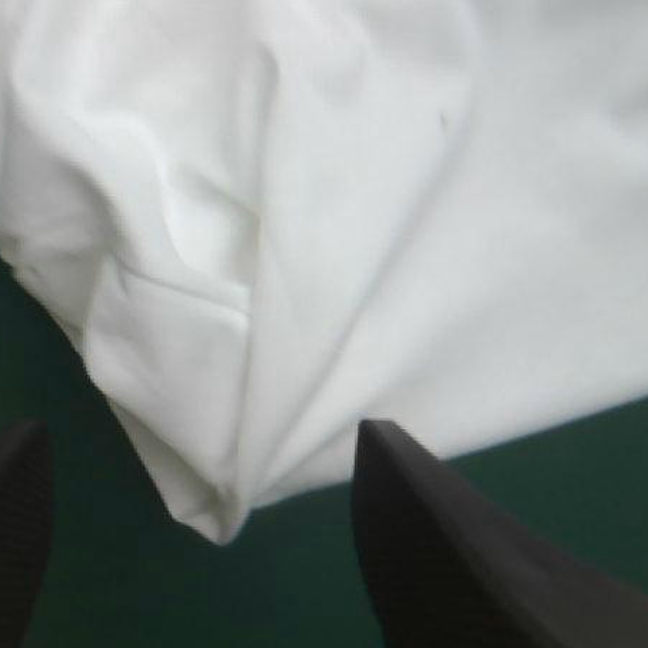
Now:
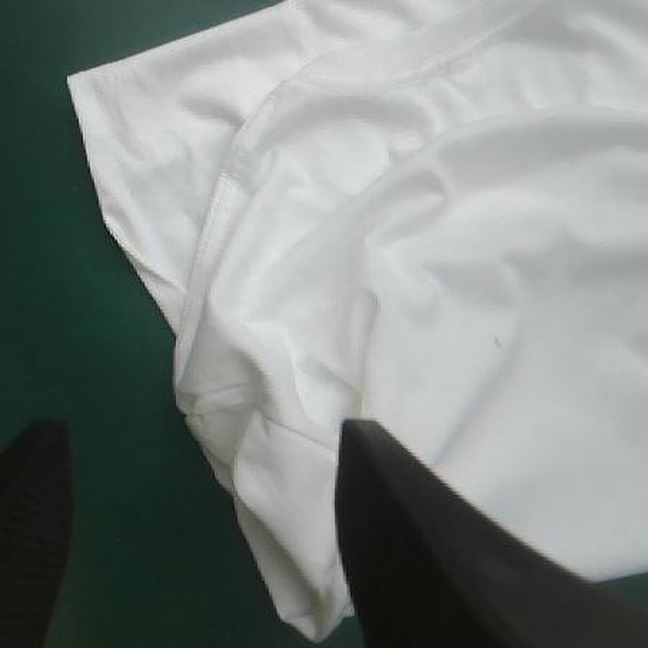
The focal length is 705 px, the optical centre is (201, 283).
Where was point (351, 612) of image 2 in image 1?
[260, 495]
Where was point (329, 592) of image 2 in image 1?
[230, 489]
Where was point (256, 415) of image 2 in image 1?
[108, 262]
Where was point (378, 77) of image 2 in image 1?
out of view
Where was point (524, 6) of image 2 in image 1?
out of view
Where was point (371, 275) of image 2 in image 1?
[268, 28]
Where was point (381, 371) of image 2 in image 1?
[286, 175]
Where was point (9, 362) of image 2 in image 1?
out of view
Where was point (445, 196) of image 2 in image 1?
out of view
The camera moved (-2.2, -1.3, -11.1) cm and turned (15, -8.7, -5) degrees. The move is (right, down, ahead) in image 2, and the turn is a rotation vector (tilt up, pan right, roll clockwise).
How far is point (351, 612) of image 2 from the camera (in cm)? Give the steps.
Match in image 1: (260, 495)
Lens distortion: small
Corrected for the turn = (260, 495) rotated by (-15, 8.7, 5) degrees = (355, 738)
Disparity in y = 738 − 612 = 126 px
Pixels from centre = 738 − 283 = 455 px
Depth = (focal length × move down − pixels from centre × move ahead) / disparity = (705 × (-1.3) − 455 × (-11.1)) / 126 = (-916.5 − (-5050.5)) / 126 = 4134 / 126 = 32.8 cm
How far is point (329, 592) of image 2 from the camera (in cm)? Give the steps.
Match in image 1: (230, 489)
Lens distortion: small
Corrected for the turn = (230, 489) rotated by (-15, 8.7, 5) degrees = (320, 725)
Disparity in y = 725 − 592 = 133 px
Pixels from centre = 725 − 283 = 442 px
Depth = (focal length × move down − pixels from centre × move ahead) / disparity = (705 × (-1.3) − 442 × (-11.1)) / 133 = (-916.5 − (-4906.2)) / 133 = 3989.7 / 133 = 30.0 cm
